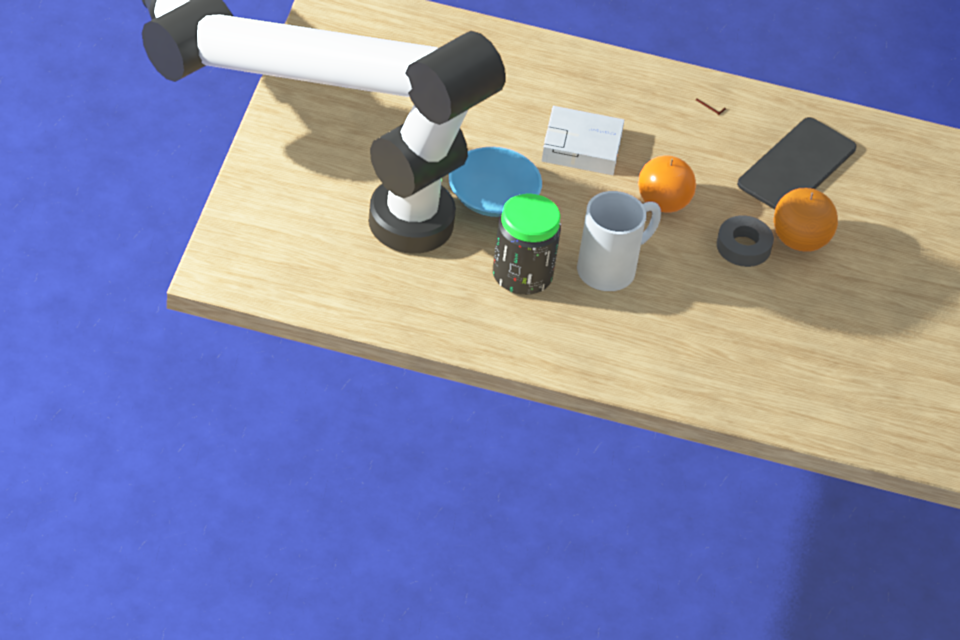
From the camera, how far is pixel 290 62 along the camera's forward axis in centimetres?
376.8

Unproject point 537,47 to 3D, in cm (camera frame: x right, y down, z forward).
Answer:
(7.1, -33.6, 414.7)

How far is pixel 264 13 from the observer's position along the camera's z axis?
527.3 cm

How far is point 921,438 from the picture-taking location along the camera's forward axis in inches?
148.57

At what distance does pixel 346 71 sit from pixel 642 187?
0.418 m

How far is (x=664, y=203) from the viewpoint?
12.924 feet

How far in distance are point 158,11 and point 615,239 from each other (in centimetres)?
59.4

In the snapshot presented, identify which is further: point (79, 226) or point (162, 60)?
point (79, 226)

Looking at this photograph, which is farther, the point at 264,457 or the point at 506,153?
the point at 264,457

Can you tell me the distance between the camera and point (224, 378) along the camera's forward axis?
475.6 centimetres

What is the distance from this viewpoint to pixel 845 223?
3992mm

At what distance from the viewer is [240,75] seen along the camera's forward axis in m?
5.174

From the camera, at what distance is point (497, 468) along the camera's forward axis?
4.693 meters

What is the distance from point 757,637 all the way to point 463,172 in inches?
36.17

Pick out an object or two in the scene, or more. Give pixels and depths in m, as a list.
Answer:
- phone (797, 162): 4.042 m
- box (582, 140): 4.006 m

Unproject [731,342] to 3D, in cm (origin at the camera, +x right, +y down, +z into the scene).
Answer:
(28.8, 2.6, 384.5)

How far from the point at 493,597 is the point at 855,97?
117.9cm
